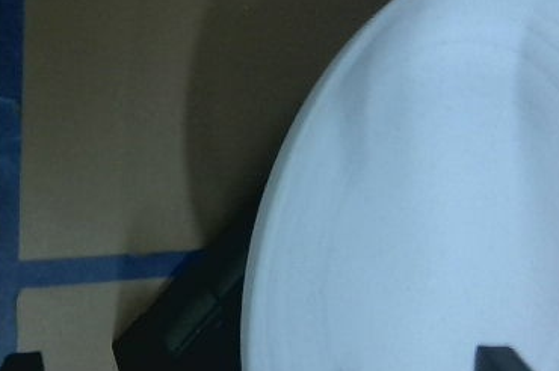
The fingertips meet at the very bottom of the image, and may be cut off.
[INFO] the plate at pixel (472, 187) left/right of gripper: Right.
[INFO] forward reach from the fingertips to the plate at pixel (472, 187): 8 cm.
